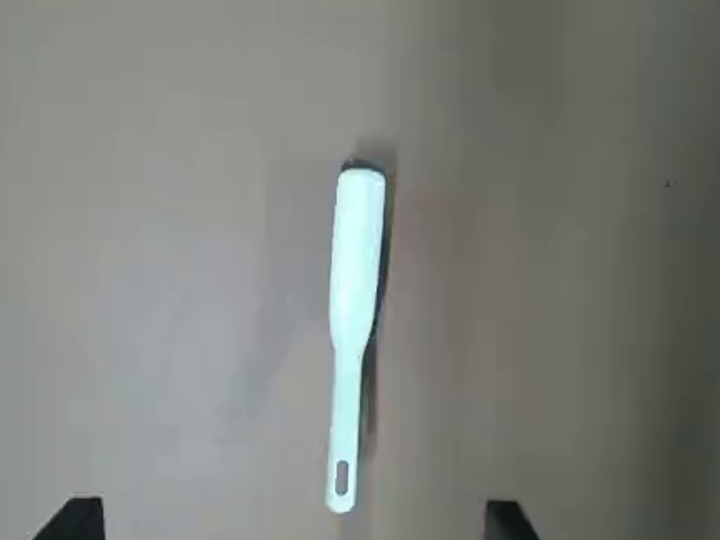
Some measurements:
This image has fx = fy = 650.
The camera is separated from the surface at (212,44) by 55.4 centimeters.
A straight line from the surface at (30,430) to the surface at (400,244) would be 38.4 centimeters long.
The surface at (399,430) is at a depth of 59.5 centimeters.
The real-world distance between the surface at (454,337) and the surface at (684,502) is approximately 27.4 centimeters.
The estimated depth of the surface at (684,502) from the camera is 61.1 centimeters.
